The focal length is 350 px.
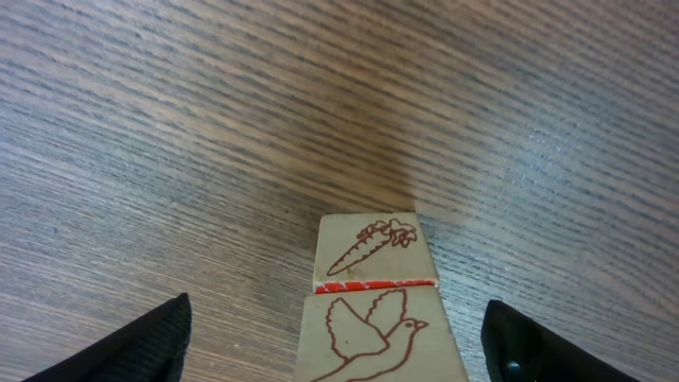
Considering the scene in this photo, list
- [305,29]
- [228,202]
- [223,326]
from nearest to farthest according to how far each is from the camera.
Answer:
1. [305,29]
2. [228,202]
3. [223,326]

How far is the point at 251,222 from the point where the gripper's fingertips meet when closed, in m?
0.04

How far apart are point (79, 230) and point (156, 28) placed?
7.3 centimetres

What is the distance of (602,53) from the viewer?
0.274ft

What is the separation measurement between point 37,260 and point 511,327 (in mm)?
150

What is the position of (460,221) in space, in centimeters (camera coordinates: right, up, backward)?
(3.9, -1.0, -10.6)

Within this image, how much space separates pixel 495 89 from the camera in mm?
88

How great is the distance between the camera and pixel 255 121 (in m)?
0.09

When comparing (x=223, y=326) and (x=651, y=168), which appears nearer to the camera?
(x=651, y=168)

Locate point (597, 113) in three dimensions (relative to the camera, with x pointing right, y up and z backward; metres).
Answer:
(0.069, 0.021, -0.090)

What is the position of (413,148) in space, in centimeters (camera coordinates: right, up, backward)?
(2.1, 1.2, -9.6)

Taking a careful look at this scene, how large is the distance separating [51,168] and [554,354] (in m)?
0.14

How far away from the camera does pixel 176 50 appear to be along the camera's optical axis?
0.282 feet

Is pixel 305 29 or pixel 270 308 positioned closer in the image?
pixel 305 29

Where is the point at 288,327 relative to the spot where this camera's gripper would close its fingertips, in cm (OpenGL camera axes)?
(-1.8, -1.7, -3.5)

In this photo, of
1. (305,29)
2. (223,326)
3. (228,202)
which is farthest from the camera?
(223,326)

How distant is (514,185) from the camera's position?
0.329ft

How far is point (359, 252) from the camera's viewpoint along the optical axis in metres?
0.09

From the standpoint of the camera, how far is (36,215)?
0.11m

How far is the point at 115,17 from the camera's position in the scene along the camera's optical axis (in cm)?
8.3

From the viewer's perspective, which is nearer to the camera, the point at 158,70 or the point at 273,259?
the point at 158,70

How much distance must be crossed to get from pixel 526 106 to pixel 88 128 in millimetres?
120

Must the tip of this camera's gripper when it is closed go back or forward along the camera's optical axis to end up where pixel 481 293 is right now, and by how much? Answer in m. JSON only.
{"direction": "forward", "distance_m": 0.024}

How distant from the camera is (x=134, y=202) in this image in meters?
0.11

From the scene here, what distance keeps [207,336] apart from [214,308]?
16 millimetres

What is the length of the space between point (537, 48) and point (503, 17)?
0.039ft

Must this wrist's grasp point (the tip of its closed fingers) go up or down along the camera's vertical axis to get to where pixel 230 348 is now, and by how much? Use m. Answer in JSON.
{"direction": "down", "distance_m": 0.028}
